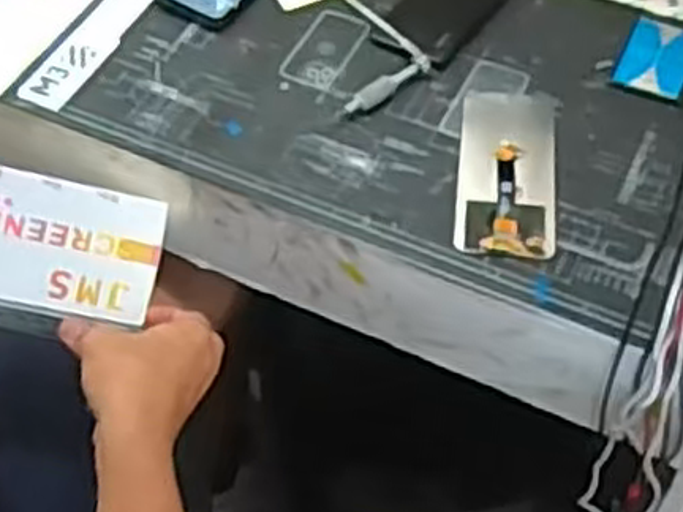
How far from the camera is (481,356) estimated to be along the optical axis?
0.818 m

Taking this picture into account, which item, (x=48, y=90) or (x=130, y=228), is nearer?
(x=130, y=228)

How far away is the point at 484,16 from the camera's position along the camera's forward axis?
3.036 ft

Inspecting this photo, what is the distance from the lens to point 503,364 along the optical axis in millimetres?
808

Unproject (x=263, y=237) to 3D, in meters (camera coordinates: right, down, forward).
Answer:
(-0.061, -0.014, 0.858)

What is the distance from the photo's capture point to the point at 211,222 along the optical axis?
87.6 cm

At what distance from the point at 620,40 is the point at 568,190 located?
0.571 feet

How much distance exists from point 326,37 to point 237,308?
0.913 feet

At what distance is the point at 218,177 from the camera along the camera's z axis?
834mm

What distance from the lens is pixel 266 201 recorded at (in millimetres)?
825

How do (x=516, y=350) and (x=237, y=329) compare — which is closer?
(x=516, y=350)

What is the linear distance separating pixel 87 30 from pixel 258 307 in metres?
0.304

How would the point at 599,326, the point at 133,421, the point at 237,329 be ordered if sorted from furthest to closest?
the point at 237,329
the point at 599,326
the point at 133,421

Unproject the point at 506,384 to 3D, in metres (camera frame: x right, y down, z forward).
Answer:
(0.122, 0.095, 0.822)

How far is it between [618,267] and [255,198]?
10.67 inches

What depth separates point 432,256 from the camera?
2.591 ft

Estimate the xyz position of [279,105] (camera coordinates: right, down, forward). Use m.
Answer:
(-0.050, -0.121, 0.872)

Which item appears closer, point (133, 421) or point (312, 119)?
point (133, 421)

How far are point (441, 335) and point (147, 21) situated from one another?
1.215 ft

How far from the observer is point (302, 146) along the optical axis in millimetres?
847

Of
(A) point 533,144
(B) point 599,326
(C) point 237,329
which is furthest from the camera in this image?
(C) point 237,329

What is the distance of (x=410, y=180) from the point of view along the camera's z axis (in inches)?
32.65

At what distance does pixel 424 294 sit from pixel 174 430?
0.219 m
